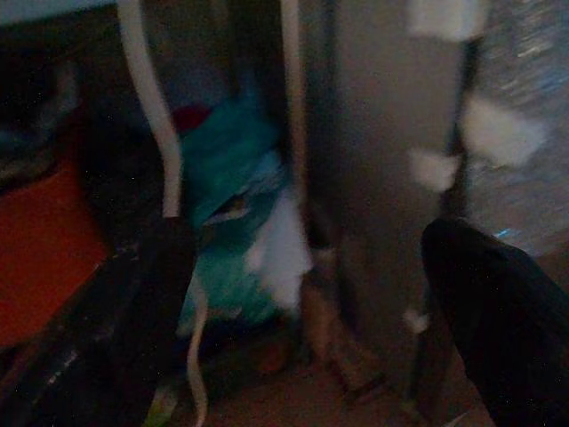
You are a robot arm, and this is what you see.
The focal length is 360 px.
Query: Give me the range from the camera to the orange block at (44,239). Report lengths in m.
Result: 0.390 m.
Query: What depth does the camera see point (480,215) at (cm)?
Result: 28.5 cm.
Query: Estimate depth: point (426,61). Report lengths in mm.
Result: 276 mm.
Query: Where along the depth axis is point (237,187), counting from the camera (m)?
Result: 0.568 m.
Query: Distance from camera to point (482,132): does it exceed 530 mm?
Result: No.
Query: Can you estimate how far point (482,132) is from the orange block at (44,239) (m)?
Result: 0.431 m.
